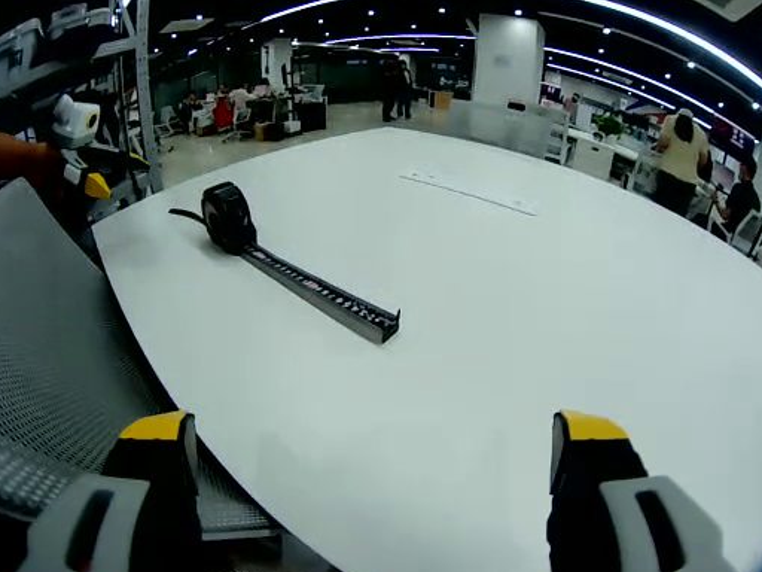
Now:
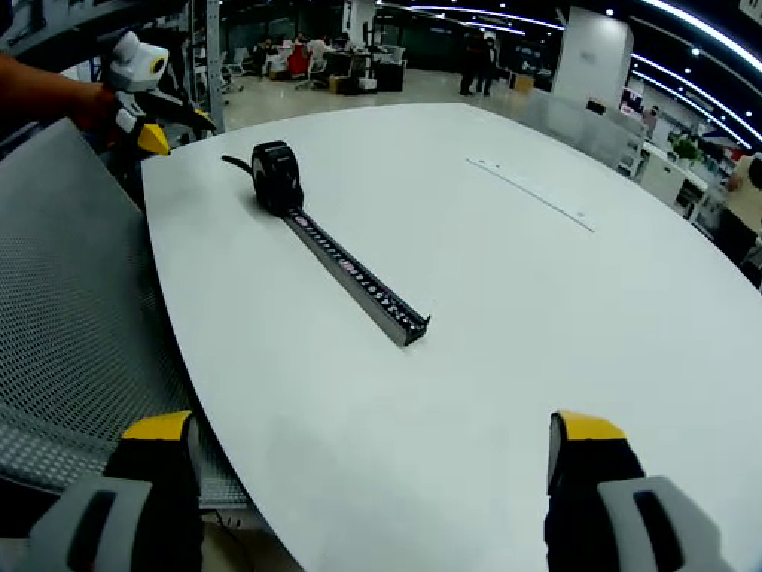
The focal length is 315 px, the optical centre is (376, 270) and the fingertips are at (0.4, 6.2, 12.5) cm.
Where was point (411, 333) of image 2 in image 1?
[386, 330]
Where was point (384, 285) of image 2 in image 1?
[350, 294]
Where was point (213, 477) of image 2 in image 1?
[225, 502]
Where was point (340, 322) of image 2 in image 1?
[315, 335]
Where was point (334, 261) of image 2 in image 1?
[297, 283]
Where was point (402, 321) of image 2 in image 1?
[375, 321]
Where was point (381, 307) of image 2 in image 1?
[352, 314]
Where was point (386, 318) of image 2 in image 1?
[358, 322]
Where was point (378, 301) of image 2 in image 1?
[348, 309]
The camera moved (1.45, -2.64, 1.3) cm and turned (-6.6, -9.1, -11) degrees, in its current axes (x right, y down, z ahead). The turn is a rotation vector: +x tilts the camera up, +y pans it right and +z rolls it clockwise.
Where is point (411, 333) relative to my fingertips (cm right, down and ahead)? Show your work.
Match in image 1: (386, 330)
Lens distortion: small
Corrected for the turn = (386, 330) rotated by (6.6, 9.1, 11) degrees = (428, 299)
Shift in y = 299 - 333 = -34 px
Pixels from centre = 299 - 270 = 29 px
Depth = (focal length · move down - pixels from centre · move ahead) / shift = (315 · (-2.64) - 29 · 1.3) / (-34) = (-831.6 - 37.7) / (-34) = -869.3 / (-34) = 25.6 cm
Right of the camera = (x - centre x) · depth / focal length = (411 - 376) · 25.6 / 315 = 2.8 cm
Down from the camera = (y - centre y) · depth / focal length = (333 - 270) · 25.6 / 315 = 5.1 cm
From the fingertips = (right, down, depth) - fingertips = (2.8, 5.1, 25.6) - (0.4, 6.2, 12.5) = (2.4, -1.1, 13.1) cm
Between the fingers? no
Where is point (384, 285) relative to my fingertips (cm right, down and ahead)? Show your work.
Match in image 1: (350, 294)
Lens distortion: small
Corrected for the turn = (350, 294) rotated by (6.6, 9.1, 11) degrees = (399, 257)
Shift in y = 257 - 285 = -28 px
Pixels from centre = 257 - 270 = -13 px
Depth = (focal length · move down - pixels from centre · move ahead) / shift = (315 · (-2.64) - (-13) · 1.3) / (-28) = (-831.6 - (-16.9)) / (-28) = -814.7 / (-28) = 29.1 cm
Right of the camera = (x - centre x) · depth / focal length = (384 - 376) · 29.1 / 315 = 0.7 cm
Down from the camera = (y - centre y) · depth / focal length = (285 - 270) · 29.1 / 315 = 1.4 cm
From the fingertips = (right, down, depth) - fingertips = (0.7, 1.4, 29.1) - (0.4, 6.2, 12.5) = (0.3, -4.8, 16.6) cm
Between the fingers? no
